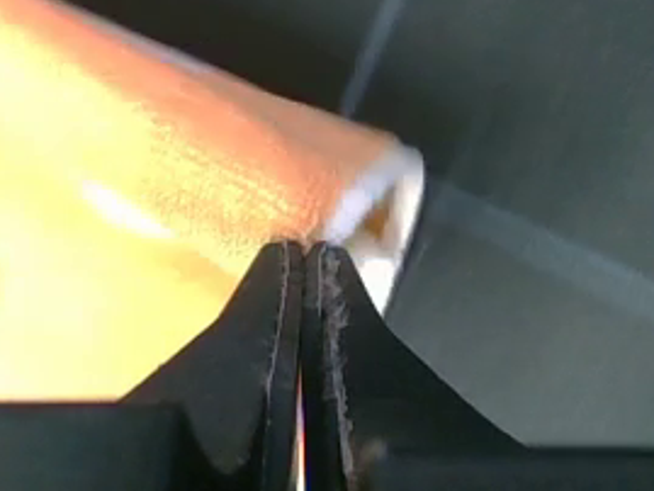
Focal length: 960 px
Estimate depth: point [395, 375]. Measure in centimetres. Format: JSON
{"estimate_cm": 9.5}

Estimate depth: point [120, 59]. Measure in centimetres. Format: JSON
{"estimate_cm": 16.5}

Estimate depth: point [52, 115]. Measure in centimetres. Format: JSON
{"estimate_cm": 17.6}

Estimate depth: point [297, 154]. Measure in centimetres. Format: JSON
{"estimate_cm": 15.2}

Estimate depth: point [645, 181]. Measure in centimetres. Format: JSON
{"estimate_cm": 22.2}

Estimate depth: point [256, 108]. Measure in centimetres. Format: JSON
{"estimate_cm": 15.9}

